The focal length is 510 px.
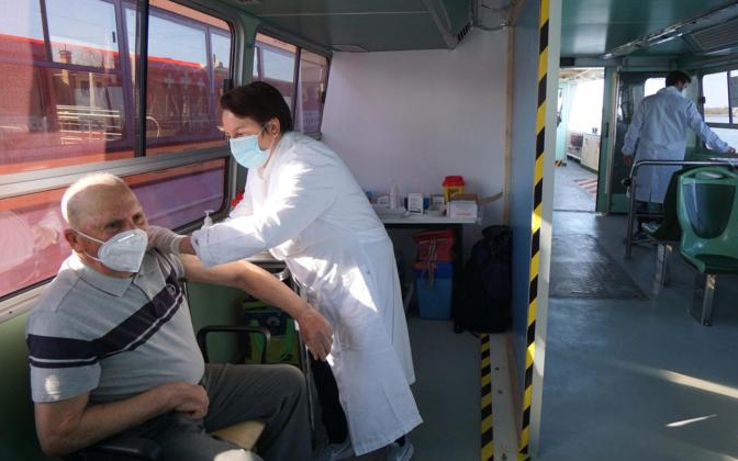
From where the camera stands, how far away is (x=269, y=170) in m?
2.36

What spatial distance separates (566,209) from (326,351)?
7.39 meters

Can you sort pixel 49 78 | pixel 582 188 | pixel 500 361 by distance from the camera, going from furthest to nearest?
pixel 582 188, pixel 500 361, pixel 49 78

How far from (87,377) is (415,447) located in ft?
5.73

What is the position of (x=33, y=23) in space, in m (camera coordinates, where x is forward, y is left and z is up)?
(2.10, 1.37, 0.85)

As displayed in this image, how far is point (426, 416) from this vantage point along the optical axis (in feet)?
9.98

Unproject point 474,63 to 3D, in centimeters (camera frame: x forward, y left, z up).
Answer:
(460, -98, 154)

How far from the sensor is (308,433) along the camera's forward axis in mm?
2326

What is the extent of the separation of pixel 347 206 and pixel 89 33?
4.82ft

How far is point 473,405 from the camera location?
3121mm

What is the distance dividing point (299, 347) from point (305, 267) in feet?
2.50

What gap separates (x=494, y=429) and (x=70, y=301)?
87.3 inches

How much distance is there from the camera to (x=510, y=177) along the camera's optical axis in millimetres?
4462

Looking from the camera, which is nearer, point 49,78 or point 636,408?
point 49,78

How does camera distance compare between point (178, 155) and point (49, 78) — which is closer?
point (49, 78)

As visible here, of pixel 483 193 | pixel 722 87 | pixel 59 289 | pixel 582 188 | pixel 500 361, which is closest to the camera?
pixel 59 289

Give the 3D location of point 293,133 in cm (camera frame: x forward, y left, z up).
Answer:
(236, 34, 45)

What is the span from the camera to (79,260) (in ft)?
5.82

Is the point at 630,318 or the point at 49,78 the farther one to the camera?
the point at 630,318

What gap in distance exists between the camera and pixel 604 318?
4219mm

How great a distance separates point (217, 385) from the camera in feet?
7.36

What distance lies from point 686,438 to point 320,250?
7.23ft

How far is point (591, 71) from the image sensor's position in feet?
39.4
